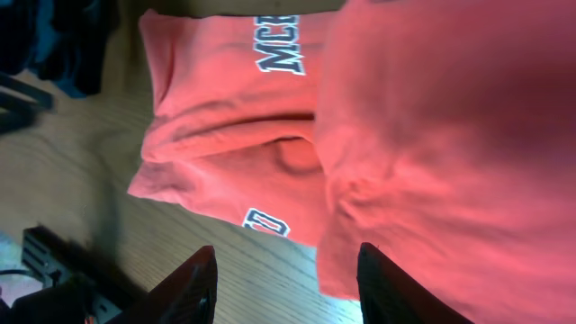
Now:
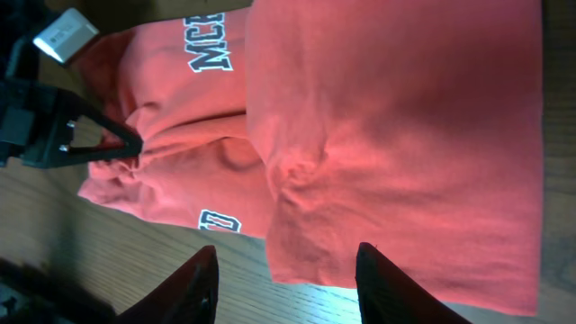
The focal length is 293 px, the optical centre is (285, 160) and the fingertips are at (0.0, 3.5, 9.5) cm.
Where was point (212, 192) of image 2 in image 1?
[264, 192]
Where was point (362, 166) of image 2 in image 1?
[432, 191]
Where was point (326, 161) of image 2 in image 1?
[393, 180]
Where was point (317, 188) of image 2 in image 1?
[379, 206]
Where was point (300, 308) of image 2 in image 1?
out of view
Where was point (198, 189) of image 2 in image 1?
[249, 187]
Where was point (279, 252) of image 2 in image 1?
[330, 264]
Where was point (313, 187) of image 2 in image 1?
[375, 204]
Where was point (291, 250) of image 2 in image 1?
[343, 264]
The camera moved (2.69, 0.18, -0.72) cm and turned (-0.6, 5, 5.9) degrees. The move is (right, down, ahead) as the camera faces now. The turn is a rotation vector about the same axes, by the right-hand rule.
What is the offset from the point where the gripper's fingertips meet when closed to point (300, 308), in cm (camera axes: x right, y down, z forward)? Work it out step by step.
Match in image 1: out of view, so can't triangulate
Depth by eye ≈ 24.0 cm
Right of the camera = (x − centre x) × depth / focal length = (300 − 285) × 24.0 / 293 = 1.2 cm
Down from the camera = (y − centre y) × depth / focal length = (308 − 160) × 24.0 / 293 = 12.1 cm
From the fingertips = (right, down, depth) − fingertips = (1.2, 12.1, 24.0) − (0.0, 3.5, 9.5) = (1.2, 8.6, 14.5) cm
Between the fingers? no
